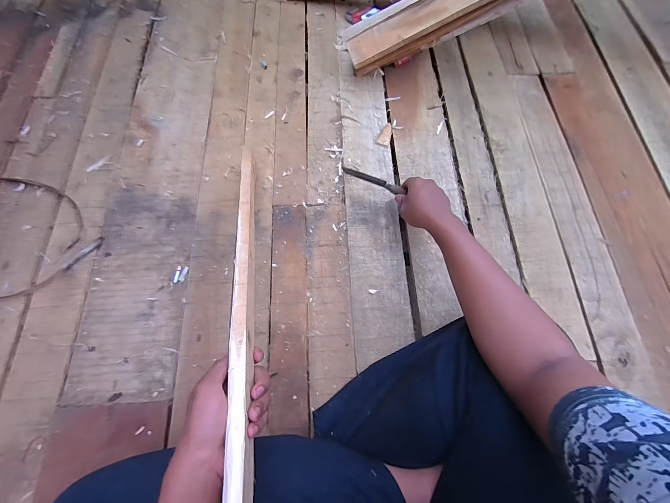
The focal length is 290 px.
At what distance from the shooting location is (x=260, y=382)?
338mm

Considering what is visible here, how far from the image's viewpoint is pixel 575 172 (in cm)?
65.2

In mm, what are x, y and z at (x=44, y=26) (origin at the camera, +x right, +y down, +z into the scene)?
(-860, -665, 850)

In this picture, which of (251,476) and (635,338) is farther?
(635,338)

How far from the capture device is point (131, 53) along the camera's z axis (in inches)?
31.80

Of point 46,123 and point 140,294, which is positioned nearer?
point 140,294

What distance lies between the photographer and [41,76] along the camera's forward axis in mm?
771

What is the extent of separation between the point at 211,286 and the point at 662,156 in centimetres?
106.4

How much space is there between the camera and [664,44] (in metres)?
0.791

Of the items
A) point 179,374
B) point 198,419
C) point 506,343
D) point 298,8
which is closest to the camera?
point 198,419

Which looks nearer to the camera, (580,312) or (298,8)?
(580,312)

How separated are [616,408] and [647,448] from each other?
0.043 meters

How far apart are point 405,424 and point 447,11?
31.19 inches

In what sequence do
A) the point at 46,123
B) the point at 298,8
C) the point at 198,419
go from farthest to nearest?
the point at 298,8 > the point at 46,123 > the point at 198,419

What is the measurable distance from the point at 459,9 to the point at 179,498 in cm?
91.0

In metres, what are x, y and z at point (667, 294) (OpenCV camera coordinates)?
(0.664, 0.085, 0.574)

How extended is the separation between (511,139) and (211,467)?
0.824m

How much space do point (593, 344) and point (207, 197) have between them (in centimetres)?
82.8

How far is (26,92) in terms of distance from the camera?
0.749 m

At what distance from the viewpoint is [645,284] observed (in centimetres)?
57.9

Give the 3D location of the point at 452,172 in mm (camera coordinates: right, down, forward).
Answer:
(275, -185, 671)

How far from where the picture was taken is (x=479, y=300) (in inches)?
15.80

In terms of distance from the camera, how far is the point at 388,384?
44.6cm
